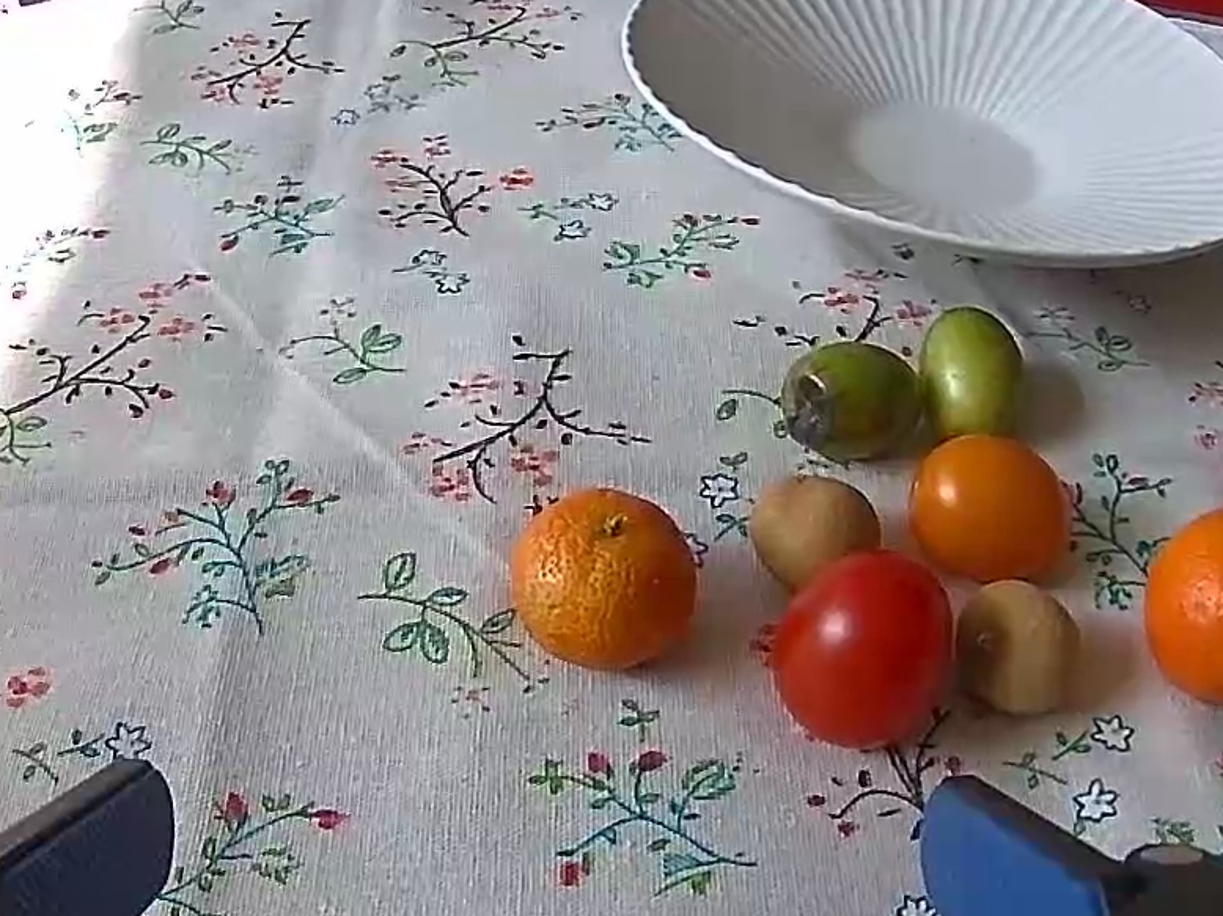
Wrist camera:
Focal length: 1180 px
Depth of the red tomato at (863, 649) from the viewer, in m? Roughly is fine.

0.20 m

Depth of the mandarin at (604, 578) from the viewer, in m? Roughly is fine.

0.22 m

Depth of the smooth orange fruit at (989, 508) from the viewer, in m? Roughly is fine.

0.23 m

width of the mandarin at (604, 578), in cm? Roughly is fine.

4 cm

